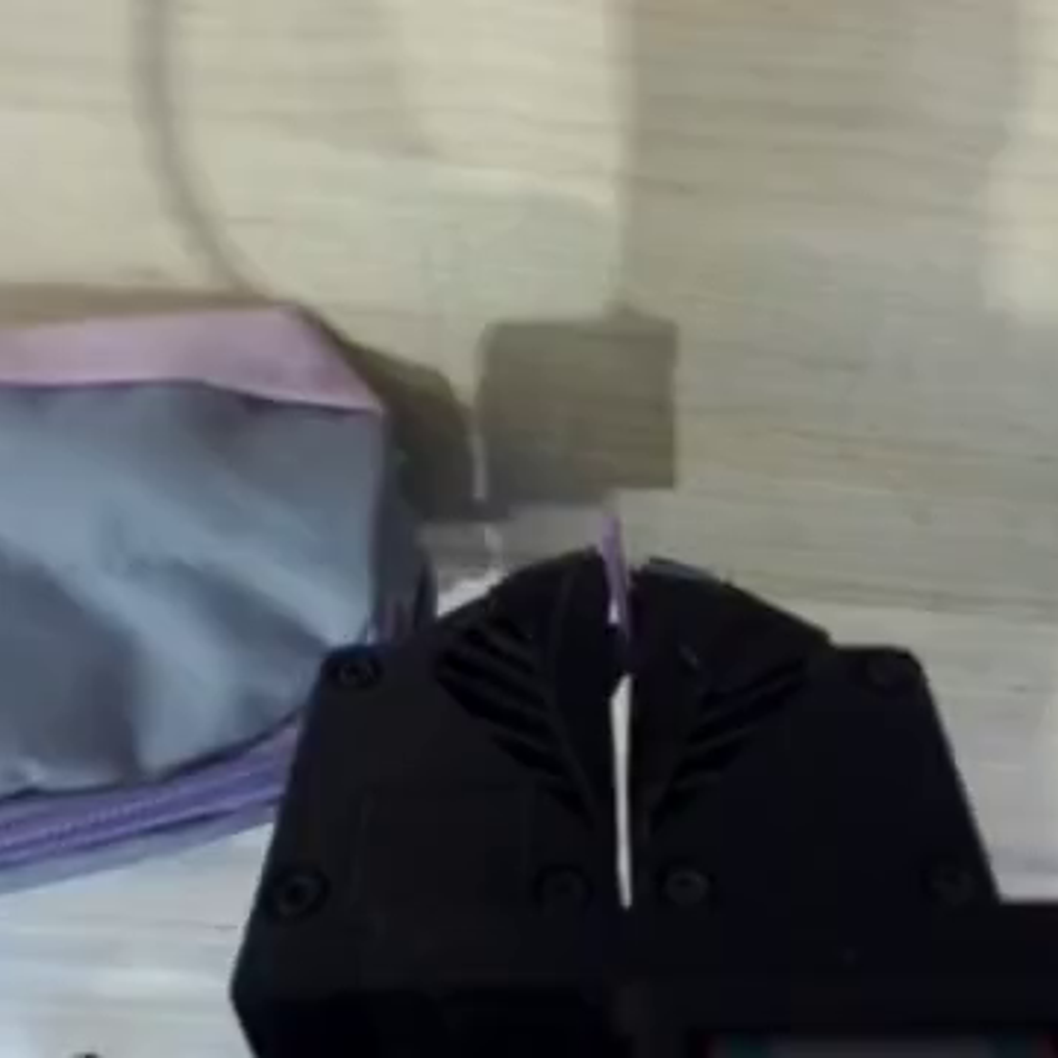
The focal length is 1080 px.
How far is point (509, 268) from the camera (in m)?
0.207
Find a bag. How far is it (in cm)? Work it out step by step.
Location: (36, 542)
Endpoints: (8, 332), (55, 873)
Size in the image = √((55 - 8)² + (873 - 332)²) = 543 px
Physical size ≈ 9.6 cm
Distance = focal length · physical size / size in the image = 1080 · 9.6 / 543 = 19.1 cm
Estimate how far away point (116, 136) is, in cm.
19.3
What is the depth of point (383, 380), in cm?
22.0
